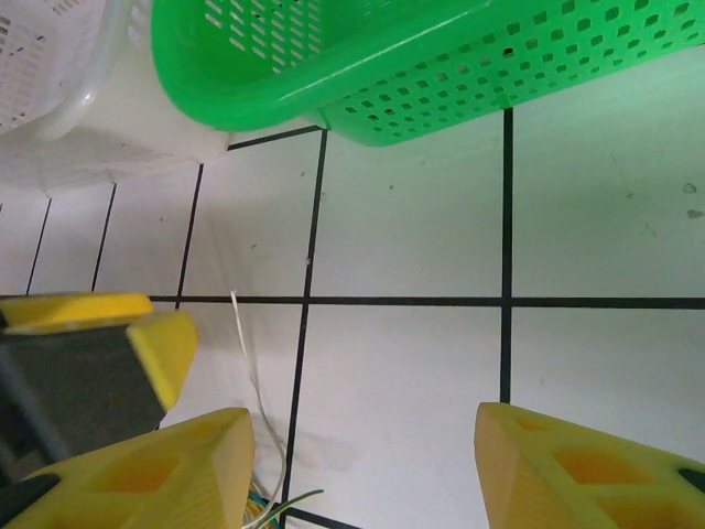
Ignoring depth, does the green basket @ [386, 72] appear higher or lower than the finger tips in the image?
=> The green basket @ [386, 72] is higher in the image.
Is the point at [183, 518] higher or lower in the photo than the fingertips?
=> The point at [183, 518] is lower in the photo.
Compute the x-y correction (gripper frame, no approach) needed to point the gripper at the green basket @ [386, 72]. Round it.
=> Move 1 cm right and 7 cm up.
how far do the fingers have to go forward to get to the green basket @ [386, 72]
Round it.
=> 6 cm along the approach axis.
